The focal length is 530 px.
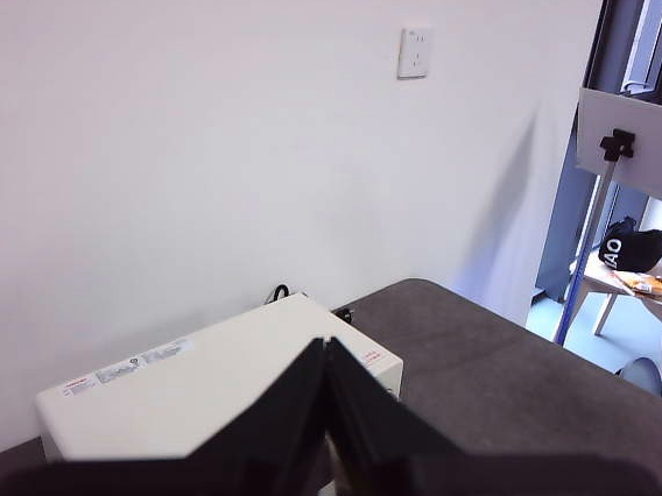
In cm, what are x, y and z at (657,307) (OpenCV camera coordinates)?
(112.9, 20.8, 185.2)

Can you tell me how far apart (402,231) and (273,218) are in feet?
1.223

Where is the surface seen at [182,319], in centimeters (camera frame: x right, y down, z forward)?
(-24.2, 11.7, 86.1)

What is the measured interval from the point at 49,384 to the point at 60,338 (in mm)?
75

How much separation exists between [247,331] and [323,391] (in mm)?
583

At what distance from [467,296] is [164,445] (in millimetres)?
1142

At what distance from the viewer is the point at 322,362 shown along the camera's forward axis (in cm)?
11.2

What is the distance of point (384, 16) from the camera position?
35.76 inches

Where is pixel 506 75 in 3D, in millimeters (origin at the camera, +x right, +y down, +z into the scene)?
(404, -399, 1231)

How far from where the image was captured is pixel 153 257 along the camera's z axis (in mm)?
777

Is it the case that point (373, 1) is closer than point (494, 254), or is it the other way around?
point (373, 1)

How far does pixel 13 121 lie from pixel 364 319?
2.349 feet

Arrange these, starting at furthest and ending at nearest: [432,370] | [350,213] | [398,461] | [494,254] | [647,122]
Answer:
[494,254] → [647,122] → [350,213] → [432,370] → [398,461]

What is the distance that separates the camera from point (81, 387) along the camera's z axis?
0.567 metres

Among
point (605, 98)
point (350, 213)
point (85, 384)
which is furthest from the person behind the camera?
point (605, 98)

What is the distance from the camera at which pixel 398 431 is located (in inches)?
3.34

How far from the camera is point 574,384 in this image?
0.941 metres

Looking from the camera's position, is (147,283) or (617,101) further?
(617,101)

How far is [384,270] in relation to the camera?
118.6cm

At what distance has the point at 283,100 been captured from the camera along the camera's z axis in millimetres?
829

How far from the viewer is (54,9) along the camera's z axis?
0.573 meters

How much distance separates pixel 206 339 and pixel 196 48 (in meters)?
0.382
